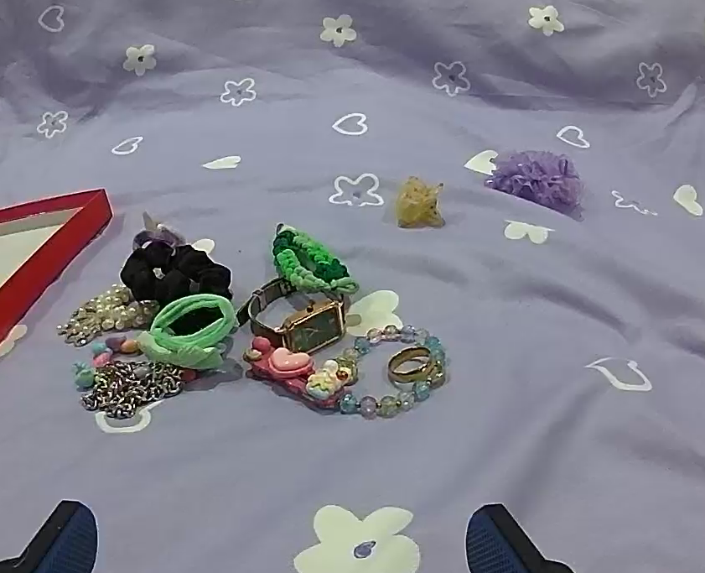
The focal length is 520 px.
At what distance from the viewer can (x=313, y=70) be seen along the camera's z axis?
0.575 metres

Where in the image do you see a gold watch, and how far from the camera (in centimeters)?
(305, 327), 26.7 centimeters

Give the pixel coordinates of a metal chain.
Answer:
[132,391]

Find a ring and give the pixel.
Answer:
(409, 366)

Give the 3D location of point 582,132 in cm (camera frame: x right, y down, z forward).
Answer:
(26.1, -17.9, 52.6)

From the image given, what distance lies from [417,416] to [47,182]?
0.499 meters

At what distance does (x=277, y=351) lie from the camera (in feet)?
0.819

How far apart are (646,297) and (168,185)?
0.400 meters

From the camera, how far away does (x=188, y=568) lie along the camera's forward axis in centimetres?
15.1

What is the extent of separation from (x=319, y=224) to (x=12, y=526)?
0.936 ft

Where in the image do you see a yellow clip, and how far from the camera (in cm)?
[418, 202], 37.5 cm

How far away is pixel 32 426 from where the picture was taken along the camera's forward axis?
22.2 cm

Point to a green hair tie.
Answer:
(187, 327)

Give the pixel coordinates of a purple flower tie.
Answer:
(534, 177)

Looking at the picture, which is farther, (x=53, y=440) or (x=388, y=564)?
(x=53, y=440)

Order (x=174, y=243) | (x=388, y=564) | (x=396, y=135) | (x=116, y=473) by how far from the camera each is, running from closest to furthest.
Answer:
(x=388, y=564)
(x=116, y=473)
(x=174, y=243)
(x=396, y=135)

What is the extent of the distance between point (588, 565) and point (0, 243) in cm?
54.6

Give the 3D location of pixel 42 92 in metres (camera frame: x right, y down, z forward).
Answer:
(-0.393, -0.275, 0.561)

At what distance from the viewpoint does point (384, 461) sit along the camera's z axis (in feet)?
0.651

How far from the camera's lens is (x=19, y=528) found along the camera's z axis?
6.28 inches

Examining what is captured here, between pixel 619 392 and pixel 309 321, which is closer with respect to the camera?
pixel 619 392

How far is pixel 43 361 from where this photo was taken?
0.887 ft

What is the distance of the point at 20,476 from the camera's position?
0.188 meters
